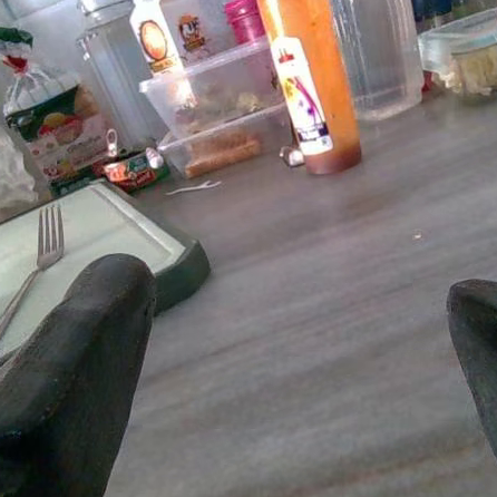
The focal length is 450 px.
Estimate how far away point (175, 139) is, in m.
0.519
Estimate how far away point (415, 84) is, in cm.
48.4
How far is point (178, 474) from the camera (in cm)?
16.6
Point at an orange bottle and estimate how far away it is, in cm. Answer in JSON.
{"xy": [296, 18], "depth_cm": 33.0}
